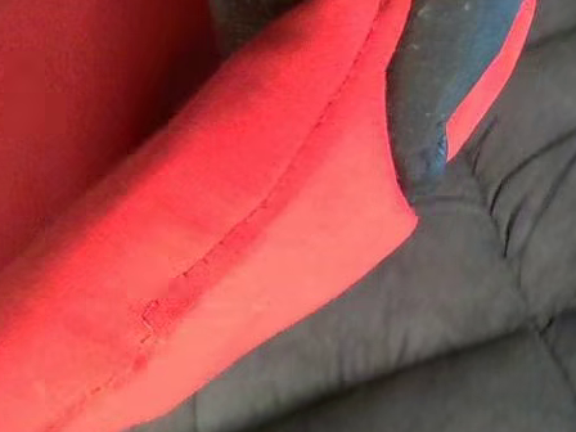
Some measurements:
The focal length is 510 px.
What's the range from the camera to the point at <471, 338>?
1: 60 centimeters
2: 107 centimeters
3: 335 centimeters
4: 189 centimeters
1
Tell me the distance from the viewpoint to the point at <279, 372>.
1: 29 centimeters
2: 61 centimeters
2
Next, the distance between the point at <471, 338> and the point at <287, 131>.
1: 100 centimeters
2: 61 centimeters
2
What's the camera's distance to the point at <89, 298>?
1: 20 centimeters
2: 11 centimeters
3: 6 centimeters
3
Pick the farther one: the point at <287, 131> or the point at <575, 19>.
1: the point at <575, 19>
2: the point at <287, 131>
1
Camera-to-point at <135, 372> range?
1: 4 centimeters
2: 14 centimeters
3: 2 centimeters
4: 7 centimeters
4
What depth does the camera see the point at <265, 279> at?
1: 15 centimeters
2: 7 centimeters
2
